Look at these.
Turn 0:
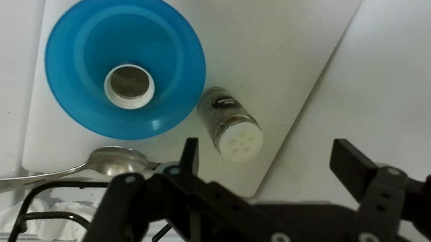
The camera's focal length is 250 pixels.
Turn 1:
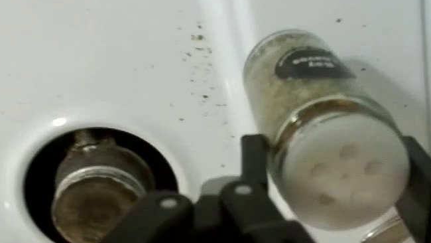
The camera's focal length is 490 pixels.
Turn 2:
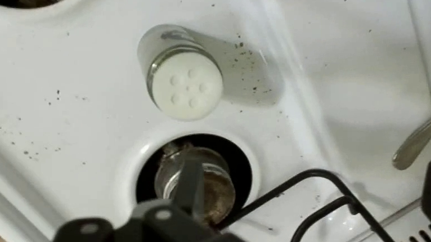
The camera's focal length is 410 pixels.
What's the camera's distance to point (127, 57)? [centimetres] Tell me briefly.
29.9 cm, roughly.
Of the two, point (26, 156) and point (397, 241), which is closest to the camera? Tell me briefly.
Point (26, 156), I think.
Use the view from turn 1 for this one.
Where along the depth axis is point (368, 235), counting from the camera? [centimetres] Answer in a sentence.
The camera is 32.8 cm from point (368, 235).
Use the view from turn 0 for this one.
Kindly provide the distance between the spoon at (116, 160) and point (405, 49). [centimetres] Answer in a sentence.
My estimate is 30.9 cm.
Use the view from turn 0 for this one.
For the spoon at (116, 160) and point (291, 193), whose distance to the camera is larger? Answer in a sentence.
Point (291, 193) is deeper.
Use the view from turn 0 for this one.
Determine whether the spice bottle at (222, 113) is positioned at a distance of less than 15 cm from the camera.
no
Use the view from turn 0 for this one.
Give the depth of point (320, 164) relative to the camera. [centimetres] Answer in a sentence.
The depth is 30.4 cm.
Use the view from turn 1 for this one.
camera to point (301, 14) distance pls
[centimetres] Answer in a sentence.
Its depth is about 26.5 cm.
